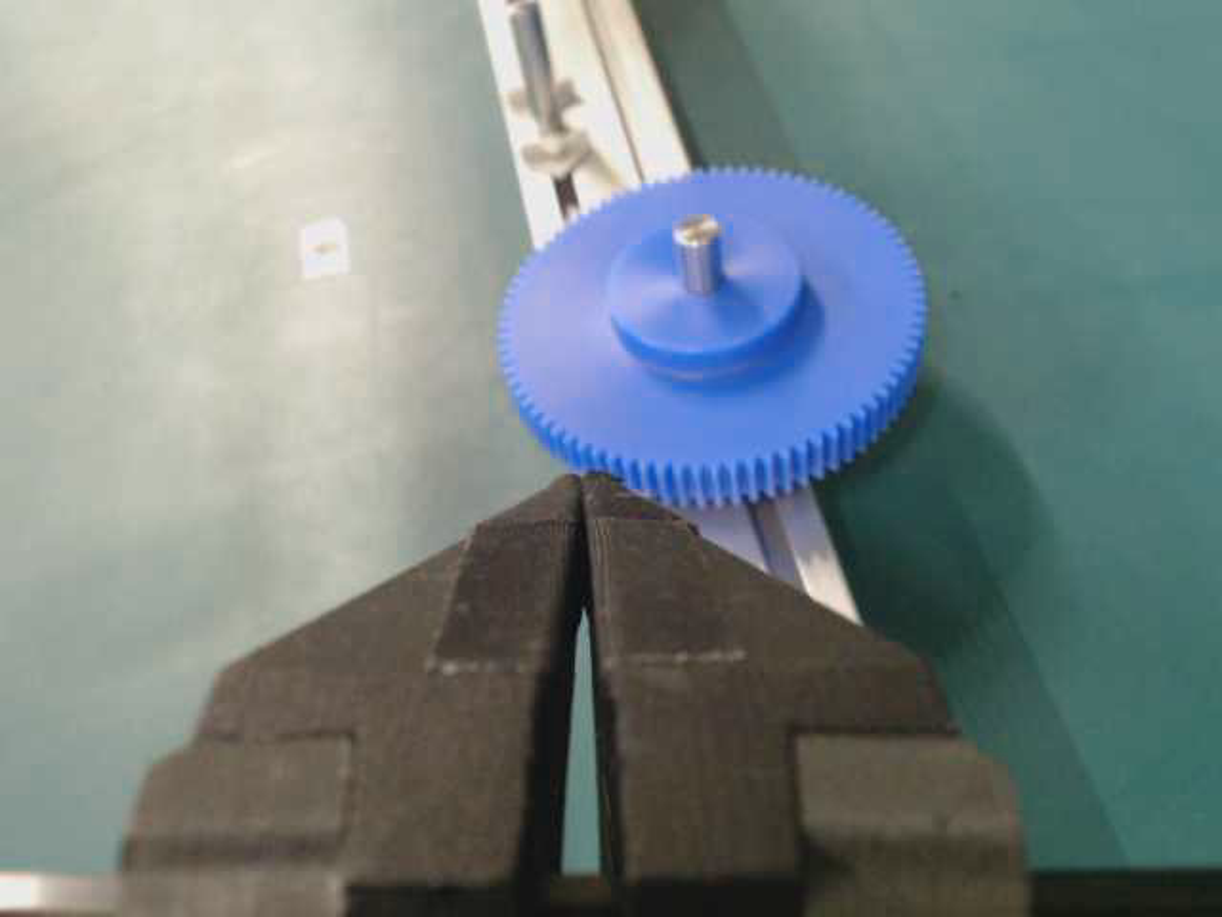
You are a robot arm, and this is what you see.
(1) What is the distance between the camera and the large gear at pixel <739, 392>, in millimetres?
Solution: About 332mm.
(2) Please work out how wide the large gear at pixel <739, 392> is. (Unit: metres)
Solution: About 0.12m.
